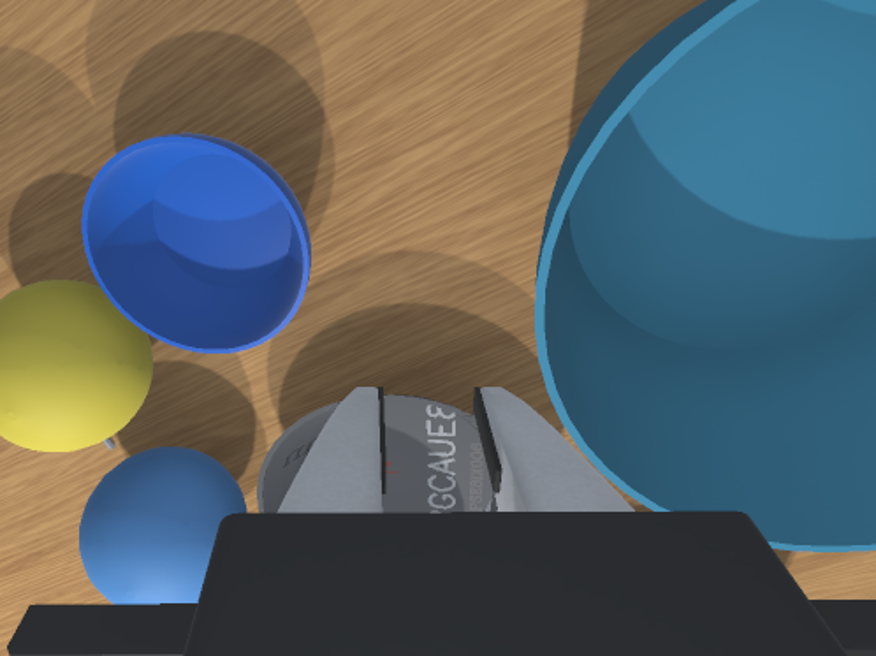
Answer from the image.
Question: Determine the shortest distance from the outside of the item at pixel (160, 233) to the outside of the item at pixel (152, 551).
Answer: 59 millimetres.

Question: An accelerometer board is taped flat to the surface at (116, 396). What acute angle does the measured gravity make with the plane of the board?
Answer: 27 deg.

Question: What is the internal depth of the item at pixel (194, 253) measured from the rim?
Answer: 28 millimetres.

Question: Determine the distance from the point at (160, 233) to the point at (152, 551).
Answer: 124 millimetres.

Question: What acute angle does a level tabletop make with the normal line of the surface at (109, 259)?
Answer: 12 deg.

